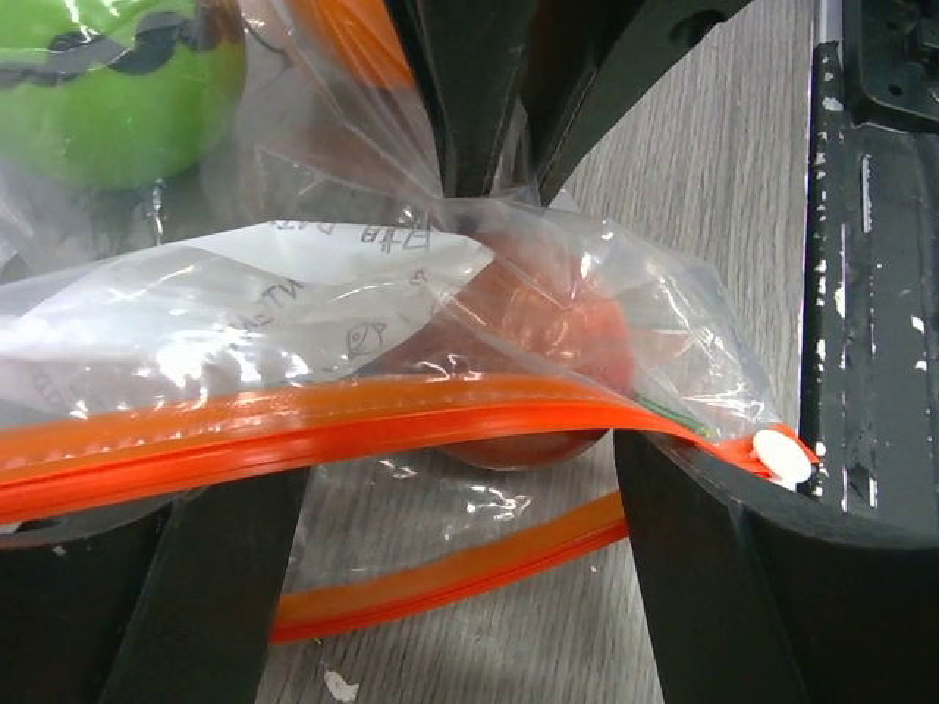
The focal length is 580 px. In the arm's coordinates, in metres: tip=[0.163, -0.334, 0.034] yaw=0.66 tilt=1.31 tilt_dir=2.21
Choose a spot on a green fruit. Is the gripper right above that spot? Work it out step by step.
Green fruit: pixel (122, 88)
Where the gripper would land: (455, 442)
Error right in the image ≈ -0.104 m
Error up in the image ≈ 0.094 m
Image right, in the arm's axes = (cos(yaw), sin(yaw)) = (cos(0.66), sin(0.66)) = (0.790, 0.613)
Image up, in the arm's axes = (-sin(yaw), cos(yaw)) = (-0.613, 0.790)
Move = error right × image right + error up × image up = -0.104 × (0.790, 0.613) + 0.094 × (-0.613, 0.790) = (-0.140, 0.011) m
New position = tip + move = (0.163, -0.334) + (-0.140, 0.011) = (0.023, -0.323) m
Distance to move = √((-0.140)² + 0.011²) = 0.140 m
Lined up (within 0.02 m)? 0.140 ≥ 0.02, so no
